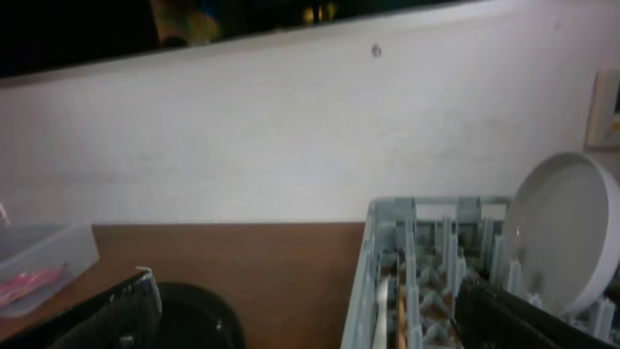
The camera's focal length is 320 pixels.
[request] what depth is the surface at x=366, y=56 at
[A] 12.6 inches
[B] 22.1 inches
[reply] [B]
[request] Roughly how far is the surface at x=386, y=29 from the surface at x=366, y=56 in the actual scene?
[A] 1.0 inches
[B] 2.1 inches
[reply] [B]
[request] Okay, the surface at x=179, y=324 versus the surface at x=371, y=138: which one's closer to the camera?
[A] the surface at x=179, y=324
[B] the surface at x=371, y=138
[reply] [A]
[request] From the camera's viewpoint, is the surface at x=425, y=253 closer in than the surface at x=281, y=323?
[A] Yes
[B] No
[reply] [B]
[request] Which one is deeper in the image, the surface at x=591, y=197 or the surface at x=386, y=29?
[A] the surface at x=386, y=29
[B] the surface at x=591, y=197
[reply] [A]
